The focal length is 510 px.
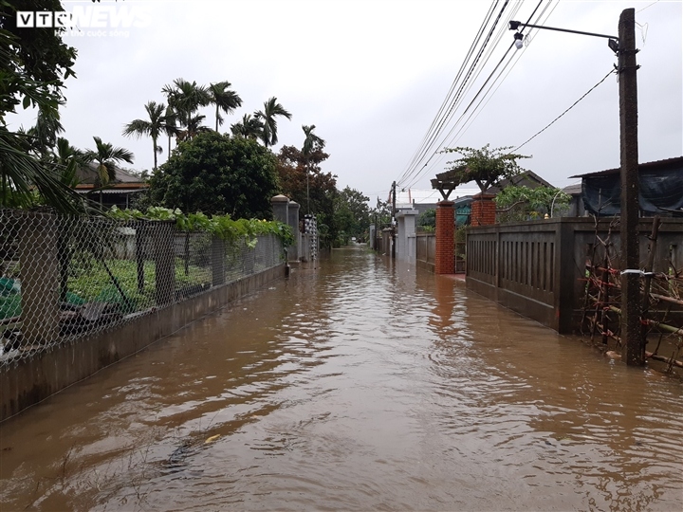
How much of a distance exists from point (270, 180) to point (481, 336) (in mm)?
16980

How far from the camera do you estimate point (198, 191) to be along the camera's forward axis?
21406 millimetres

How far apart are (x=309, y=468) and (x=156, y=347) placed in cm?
419

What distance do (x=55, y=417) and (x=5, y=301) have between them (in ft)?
3.74

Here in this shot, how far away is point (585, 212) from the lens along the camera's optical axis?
822 inches

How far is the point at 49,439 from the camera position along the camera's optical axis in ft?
12.3

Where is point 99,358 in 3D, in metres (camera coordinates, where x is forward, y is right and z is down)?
(5.55, -2.61, 1.11)

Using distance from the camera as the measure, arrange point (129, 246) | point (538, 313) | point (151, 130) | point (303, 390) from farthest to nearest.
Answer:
point (151, 130), point (538, 313), point (129, 246), point (303, 390)

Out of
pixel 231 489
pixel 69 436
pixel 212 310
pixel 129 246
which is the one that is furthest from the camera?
pixel 212 310

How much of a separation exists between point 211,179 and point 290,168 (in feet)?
65.1

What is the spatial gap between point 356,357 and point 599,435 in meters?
3.03

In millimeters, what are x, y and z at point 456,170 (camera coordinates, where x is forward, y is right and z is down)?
(19203, 4300, -3203)

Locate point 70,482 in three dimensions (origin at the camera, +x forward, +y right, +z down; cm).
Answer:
(311, -164, 137)

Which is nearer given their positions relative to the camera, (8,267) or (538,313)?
(8,267)

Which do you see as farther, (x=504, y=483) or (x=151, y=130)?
(x=151, y=130)

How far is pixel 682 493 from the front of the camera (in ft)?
9.84

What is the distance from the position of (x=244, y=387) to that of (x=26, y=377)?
1874 millimetres

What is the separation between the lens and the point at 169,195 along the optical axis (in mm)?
21688

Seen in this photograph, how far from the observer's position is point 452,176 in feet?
62.3

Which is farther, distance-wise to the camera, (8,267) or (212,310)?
(212,310)

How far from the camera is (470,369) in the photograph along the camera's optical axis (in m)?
5.77

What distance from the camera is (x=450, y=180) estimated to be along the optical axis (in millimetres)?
19281

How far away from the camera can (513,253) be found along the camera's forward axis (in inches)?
396
